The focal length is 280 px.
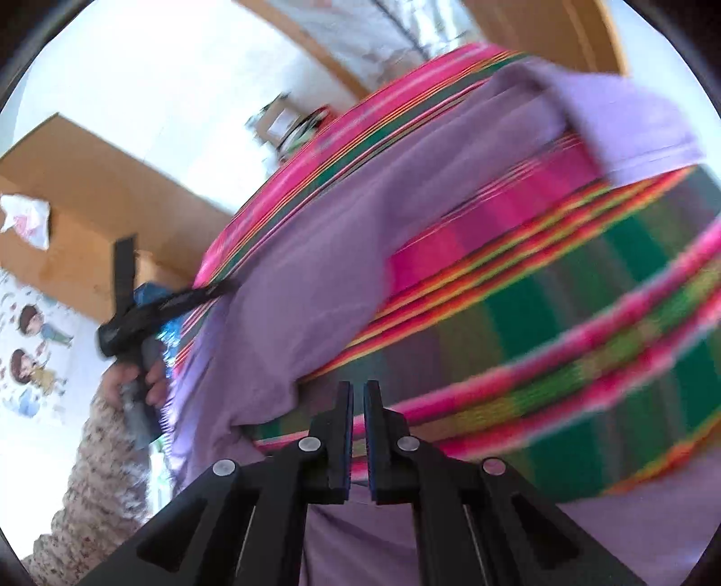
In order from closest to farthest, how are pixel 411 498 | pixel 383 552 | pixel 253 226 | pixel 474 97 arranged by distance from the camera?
pixel 411 498, pixel 383 552, pixel 474 97, pixel 253 226

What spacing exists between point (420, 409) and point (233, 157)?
1436 mm

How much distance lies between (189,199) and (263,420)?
144.6 cm

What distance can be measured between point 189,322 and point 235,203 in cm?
113.7

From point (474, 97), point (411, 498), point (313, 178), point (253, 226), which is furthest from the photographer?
point (253, 226)

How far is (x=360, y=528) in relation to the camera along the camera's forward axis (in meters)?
0.119

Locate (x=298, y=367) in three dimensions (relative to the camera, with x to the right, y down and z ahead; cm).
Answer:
(-4.3, 3.6, 19.5)

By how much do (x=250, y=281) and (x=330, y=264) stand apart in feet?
0.488

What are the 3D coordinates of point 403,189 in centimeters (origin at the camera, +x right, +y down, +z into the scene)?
(3.1, -8.8, 17.5)

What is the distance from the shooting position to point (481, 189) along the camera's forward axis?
152 mm

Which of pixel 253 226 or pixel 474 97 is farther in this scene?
pixel 253 226

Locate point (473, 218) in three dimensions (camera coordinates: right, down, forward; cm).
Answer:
(6.9, -5.9, 14.9)

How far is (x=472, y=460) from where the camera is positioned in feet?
0.343

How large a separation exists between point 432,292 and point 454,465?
0.332 feet

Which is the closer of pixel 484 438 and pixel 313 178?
pixel 484 438

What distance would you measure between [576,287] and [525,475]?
0.086 meters

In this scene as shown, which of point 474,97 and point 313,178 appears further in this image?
point 313,178

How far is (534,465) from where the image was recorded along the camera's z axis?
0.281 ft

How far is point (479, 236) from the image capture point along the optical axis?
0.469 feet

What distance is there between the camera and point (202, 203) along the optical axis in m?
1.237

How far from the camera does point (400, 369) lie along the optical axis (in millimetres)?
148

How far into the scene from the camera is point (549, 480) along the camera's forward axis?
7.8 centimetres

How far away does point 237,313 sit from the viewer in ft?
0.936
